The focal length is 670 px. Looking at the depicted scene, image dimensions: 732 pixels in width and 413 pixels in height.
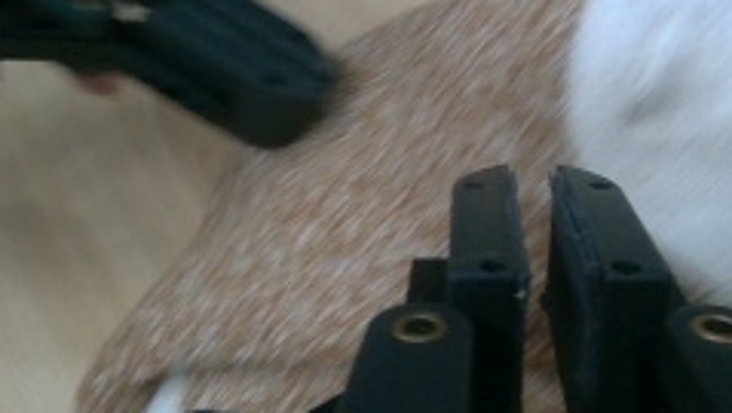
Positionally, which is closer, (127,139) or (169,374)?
(169,374)

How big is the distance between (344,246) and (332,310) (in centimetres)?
1.3

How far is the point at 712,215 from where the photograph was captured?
0.309 ft

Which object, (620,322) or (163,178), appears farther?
(163,178)

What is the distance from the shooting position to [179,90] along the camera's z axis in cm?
15.0

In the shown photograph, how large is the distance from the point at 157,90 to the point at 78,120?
142mm

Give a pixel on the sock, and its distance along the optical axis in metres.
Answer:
[341,209], 0.127 metres

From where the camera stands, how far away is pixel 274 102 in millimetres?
146

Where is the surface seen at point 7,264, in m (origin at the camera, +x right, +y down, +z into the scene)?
(-0.119, 0.019, 0.244)

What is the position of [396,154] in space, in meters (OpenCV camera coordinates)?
(0.007, -0.011, 0.139)

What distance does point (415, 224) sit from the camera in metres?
0.12

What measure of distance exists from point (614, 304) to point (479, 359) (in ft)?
0.05

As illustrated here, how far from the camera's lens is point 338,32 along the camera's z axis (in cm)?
25.7

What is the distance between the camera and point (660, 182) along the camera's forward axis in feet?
0.33

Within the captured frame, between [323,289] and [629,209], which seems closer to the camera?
[629,209]

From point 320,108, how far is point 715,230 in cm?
9.0

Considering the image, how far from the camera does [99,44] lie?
0.14 meters

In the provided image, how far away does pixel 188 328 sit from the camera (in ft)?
0.39
